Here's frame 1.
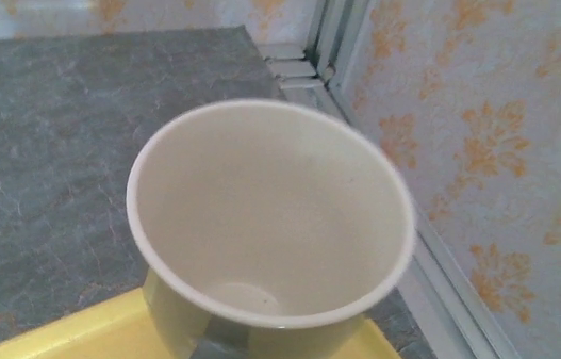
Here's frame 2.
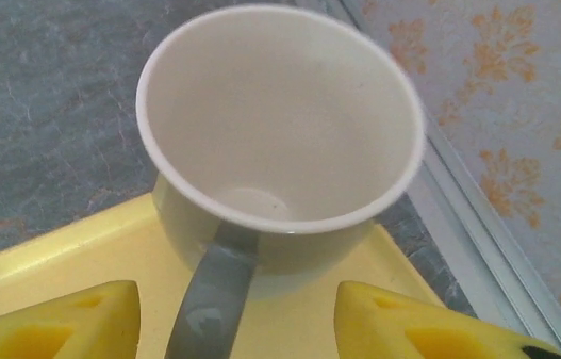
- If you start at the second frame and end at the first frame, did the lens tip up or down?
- Up.
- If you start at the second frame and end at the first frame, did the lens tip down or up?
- Up.
